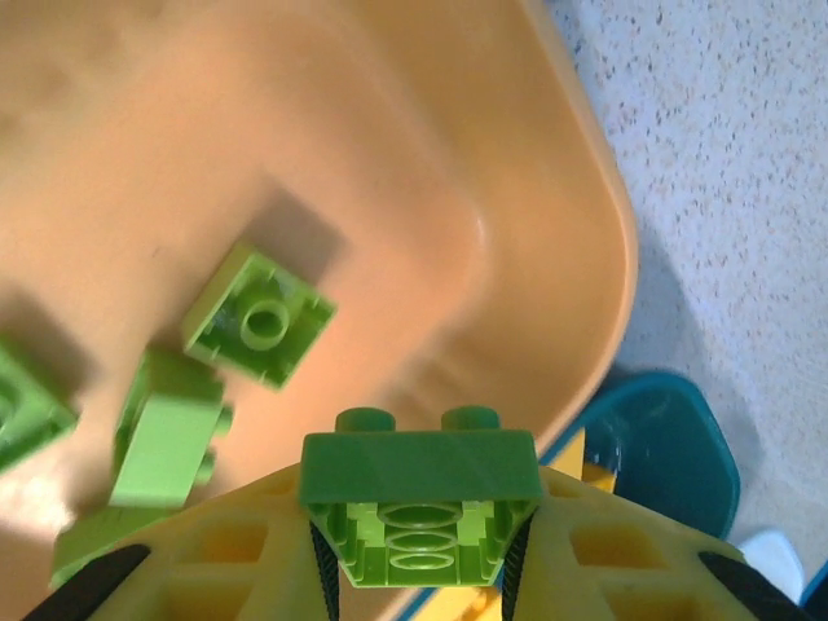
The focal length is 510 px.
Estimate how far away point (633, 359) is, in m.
0.276
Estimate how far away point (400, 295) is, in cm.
18.9
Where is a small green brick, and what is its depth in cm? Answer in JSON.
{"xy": [93, 536], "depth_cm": 14.9}
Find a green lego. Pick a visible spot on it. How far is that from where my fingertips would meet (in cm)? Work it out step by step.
Where the fingertips would meet: pixel (420, 494), depth ≈ 9.3 cm
Green lego: pixel (430, 481), depth ≈ 6.7 cm
Forward = object depth - fingertip depth = 6.7 - 9.3 = -2.6 cm
Right of the fingertips ≈ 0.1 cm
Down from the fingertips ≈ -1.1 cm
Total distance = sqrt(forward^2 + right^2 + down^2) = sqrt((-2.6)^2 + 0.1^2 + (-1.1)^2) = 2.8 cm
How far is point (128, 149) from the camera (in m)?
0.135
